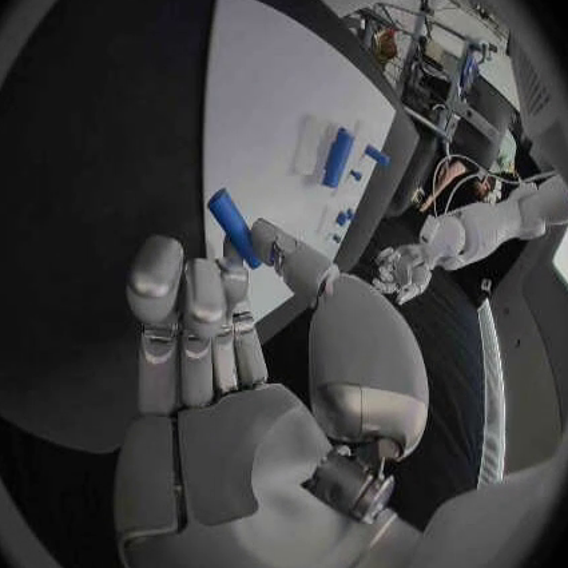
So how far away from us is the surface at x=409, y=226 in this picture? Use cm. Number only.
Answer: 231
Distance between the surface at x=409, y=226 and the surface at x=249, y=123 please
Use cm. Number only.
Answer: 298
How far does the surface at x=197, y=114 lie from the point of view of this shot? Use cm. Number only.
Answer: 10
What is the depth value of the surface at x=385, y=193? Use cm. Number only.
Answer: 55
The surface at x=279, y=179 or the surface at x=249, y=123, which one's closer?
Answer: surface at x=249, y=123
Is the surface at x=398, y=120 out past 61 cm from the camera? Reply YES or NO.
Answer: NO
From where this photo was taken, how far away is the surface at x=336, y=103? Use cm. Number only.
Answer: 17
